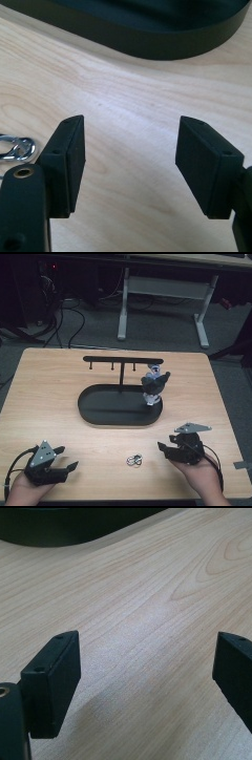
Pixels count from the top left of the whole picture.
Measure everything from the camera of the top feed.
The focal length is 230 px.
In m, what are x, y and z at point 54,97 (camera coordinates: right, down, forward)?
(-0.058, -0.023, 0.181)

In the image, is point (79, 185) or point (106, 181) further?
point (106, 181)

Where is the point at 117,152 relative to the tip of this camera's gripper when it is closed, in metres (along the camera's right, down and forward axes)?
(-0.009, 0.012, 0.047)

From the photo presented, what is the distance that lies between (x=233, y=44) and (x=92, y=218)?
0.175 metres

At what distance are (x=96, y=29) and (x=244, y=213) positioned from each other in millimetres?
170

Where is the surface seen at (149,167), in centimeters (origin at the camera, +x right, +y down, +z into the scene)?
(1.6, 2.8, 15.4)

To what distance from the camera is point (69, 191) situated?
0.253 feet

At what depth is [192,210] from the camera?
142mm

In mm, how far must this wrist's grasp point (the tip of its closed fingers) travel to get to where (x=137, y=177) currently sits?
48

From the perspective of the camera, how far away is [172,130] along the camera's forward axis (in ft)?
0.539

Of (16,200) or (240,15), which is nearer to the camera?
(16,200)

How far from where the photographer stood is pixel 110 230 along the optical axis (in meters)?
0.139

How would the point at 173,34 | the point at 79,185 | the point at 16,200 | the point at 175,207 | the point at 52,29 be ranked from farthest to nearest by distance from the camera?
the point at 52,29 → the point at 173,34 → the point at 175,207 → the point at 79,185 → the point at 16,200

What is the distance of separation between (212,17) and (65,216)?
0.209 m

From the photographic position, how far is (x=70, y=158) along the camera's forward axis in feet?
0.253

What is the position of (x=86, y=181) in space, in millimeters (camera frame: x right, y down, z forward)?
(-27, 37, 152)

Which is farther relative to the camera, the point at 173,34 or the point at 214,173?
the point at 173,34

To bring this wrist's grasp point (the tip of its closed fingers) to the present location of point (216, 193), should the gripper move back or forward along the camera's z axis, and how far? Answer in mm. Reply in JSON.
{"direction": "back", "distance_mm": 33}

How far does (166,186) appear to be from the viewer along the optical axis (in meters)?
0.149

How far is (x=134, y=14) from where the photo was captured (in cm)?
21.6

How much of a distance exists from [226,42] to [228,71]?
0.100 ft

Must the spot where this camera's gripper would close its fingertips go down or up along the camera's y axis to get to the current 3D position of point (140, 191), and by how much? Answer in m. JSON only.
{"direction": "down", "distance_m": 0.036}

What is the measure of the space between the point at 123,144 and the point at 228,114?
3.08 inches

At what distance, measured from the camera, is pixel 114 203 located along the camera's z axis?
0.145m

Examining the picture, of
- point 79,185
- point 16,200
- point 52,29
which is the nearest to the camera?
point 16,200

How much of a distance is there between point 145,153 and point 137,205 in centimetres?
3.4

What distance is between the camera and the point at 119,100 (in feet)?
0.581
